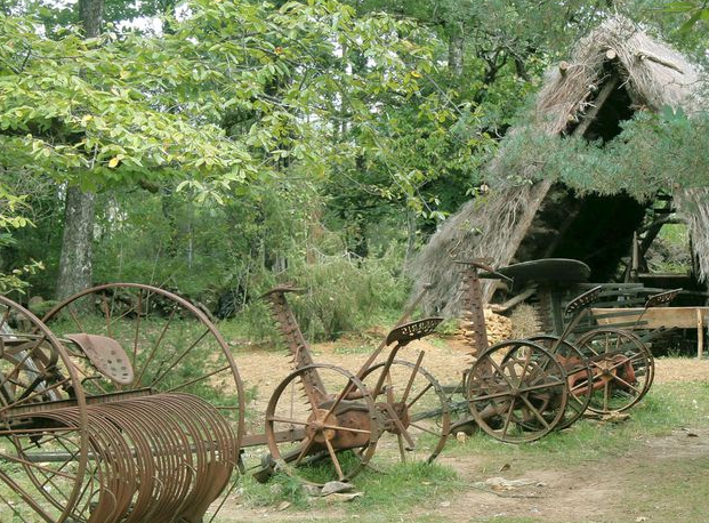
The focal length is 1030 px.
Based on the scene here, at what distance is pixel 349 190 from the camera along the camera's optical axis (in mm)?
23147

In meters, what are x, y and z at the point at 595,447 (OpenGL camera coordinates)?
(2.29, -1.77, -9.64)

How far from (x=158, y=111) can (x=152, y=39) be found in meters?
0.80

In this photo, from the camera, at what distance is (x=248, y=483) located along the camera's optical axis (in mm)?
8243

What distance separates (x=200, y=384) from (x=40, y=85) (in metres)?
3.74

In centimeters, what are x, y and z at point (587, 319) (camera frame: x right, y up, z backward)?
(263, -65, -1146)

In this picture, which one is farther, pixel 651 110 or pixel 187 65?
pixel 651 110

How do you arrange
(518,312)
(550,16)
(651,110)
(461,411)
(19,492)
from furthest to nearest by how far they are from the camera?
(518,312), (651,110), (461,411), (550,16), (19,492)

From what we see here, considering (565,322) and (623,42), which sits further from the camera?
(623,42)

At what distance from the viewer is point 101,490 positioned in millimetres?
5083

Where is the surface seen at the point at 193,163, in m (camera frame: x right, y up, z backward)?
(-1.37, 0.83, -8.90)

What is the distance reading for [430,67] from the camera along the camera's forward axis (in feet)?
34.5

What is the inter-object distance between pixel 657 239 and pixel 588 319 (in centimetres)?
1355

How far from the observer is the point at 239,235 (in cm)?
1994

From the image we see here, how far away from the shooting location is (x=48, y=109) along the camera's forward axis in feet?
27.2

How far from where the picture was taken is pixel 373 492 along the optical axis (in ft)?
25.7

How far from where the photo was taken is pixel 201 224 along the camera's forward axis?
20.5 meters

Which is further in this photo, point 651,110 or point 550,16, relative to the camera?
point 651,110

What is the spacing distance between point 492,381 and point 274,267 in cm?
995

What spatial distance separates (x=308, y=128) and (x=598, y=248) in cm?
933

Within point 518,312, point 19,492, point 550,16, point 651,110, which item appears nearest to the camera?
point 19,492

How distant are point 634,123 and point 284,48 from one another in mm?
3577

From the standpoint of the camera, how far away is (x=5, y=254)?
19808 mm
